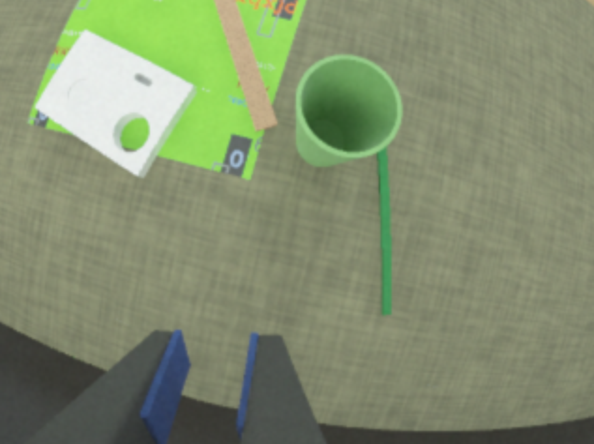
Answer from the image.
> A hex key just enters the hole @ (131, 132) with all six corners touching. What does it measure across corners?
38 mm.
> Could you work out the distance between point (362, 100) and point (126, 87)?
215 mm.
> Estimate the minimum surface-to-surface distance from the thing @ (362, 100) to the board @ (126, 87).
102 mm.
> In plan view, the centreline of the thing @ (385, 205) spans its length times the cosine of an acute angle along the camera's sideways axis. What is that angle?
88 deg.
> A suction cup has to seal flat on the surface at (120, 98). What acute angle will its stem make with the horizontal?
90 deg.
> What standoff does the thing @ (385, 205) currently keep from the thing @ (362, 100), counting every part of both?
29 mm.
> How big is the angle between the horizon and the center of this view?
85 deg.
